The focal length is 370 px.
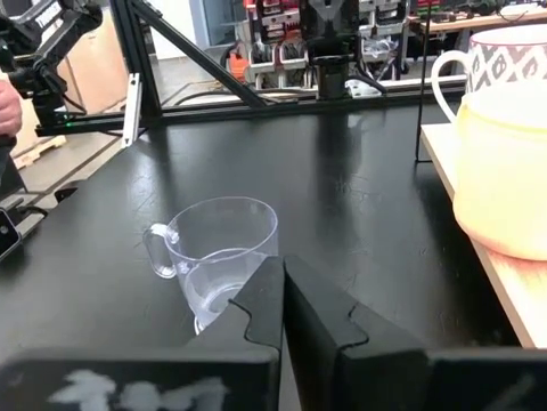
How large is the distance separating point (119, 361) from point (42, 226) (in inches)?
16.88

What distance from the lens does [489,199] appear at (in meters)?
0.213

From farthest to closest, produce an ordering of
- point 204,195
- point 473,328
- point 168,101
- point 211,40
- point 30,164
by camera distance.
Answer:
point 211,40 > point 30,164 > point 168,101 > point 204,195 > point 473,328

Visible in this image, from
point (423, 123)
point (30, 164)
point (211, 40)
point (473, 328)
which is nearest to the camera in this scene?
point (473, 328)

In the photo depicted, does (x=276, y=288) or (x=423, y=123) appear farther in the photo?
(x=423, y=123)

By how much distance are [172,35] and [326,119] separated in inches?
10.84

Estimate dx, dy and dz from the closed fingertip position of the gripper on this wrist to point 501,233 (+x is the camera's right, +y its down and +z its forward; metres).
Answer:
(0.123, -0.004, 0.105)

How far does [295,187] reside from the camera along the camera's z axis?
1.359 ft

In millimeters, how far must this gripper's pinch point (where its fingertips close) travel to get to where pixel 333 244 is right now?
222

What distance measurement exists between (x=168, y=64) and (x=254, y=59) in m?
1.180

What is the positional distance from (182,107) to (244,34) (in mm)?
1194

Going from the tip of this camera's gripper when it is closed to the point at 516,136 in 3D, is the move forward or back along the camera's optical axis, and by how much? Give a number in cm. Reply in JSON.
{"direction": "forward", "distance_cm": 7.9}

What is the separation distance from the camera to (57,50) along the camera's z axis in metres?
0.662

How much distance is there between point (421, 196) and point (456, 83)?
31.8 cm

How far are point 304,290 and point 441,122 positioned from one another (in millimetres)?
517

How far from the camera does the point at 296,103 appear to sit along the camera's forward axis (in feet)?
2.017

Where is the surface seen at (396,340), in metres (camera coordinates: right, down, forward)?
(0.020, 0.022, 0.062)

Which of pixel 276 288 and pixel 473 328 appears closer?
pixel 276 288

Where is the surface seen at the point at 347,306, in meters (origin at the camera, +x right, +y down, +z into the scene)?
(0.014, 0.020, 0.074)

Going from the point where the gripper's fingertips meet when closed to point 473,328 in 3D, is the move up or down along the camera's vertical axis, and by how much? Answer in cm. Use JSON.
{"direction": "down", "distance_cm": 5.7}

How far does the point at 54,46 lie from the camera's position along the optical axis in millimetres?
653

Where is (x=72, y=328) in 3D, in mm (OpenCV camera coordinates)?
(-149, 91, 264)

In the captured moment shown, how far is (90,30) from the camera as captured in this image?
2.456 feet

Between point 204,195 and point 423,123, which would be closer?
point 204,195

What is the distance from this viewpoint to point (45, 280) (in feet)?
1.029

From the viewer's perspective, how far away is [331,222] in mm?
355

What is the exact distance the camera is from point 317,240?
1.089ft
